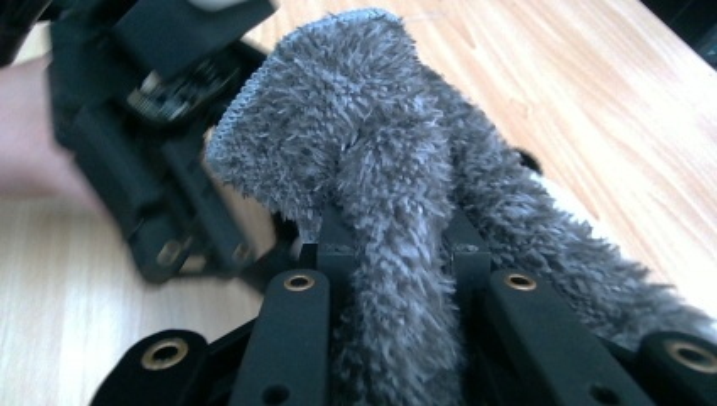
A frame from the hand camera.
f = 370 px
How far is the grey fuzzy cloth seen at (372, 153) from me, looking through this camera? Use centimeters.
9.0
What distance separates the surface at (286, 148) from the camera? Use centimeters.
9.7
What's the distance to the surface at (514, 332) from the camera position? Use centimeters.
5.9
Say how much deeper the surface at (112, 293) sits than the surface at (266, 73). Use centimeters.
11.3
Camera-wise, the surface at (487, 376) or the surface at (361, 36), which is closer?
surface at (487, 376)
What is the distance between the camera and the surface at (455, 244)? Use centimeters.
8.0
